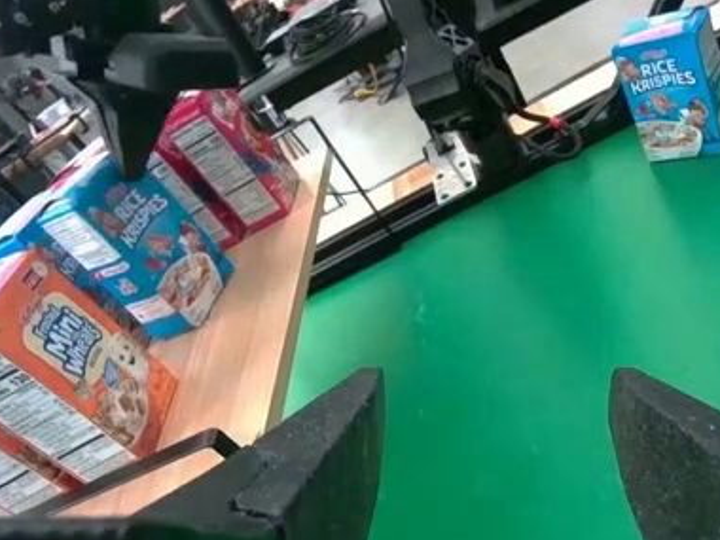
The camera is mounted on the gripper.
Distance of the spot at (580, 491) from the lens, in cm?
35.8 centimetres

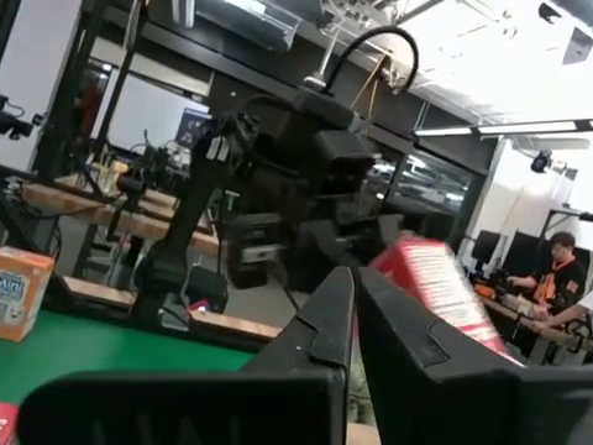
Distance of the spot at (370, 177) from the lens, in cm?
33.7 centimetres

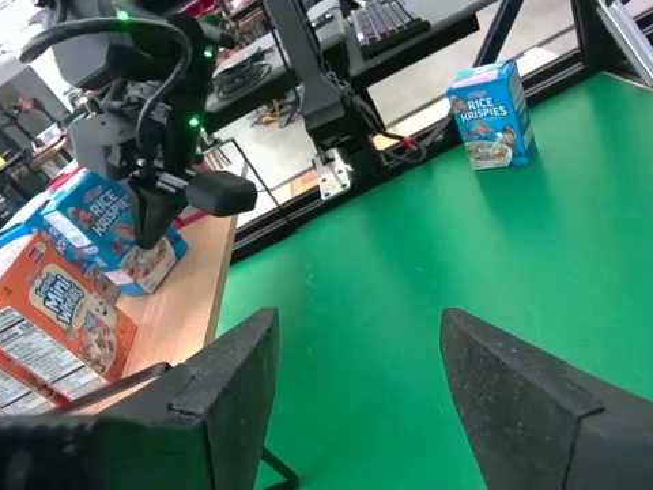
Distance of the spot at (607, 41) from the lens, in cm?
59.4 centimetres

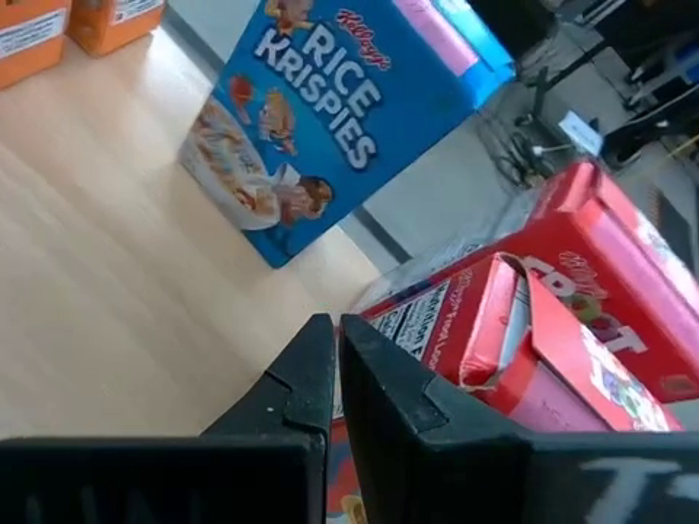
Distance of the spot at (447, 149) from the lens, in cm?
225.7 centimetres

